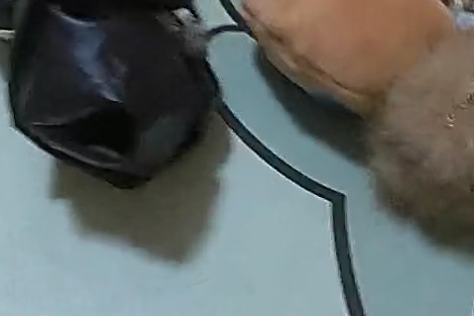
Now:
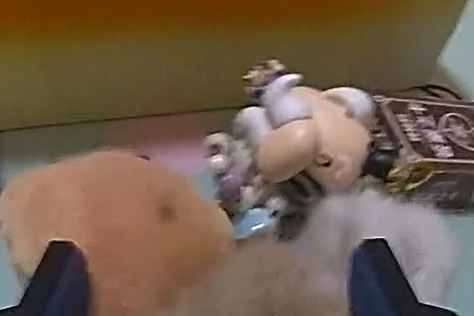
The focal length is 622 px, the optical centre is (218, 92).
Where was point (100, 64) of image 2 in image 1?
out of view
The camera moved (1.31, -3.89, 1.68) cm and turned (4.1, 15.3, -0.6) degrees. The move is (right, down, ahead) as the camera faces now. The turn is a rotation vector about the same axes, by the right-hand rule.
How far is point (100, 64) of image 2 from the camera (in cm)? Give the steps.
In image 1: out of view, so can't triangulate
Depth by eye ≈ 16.8 cm
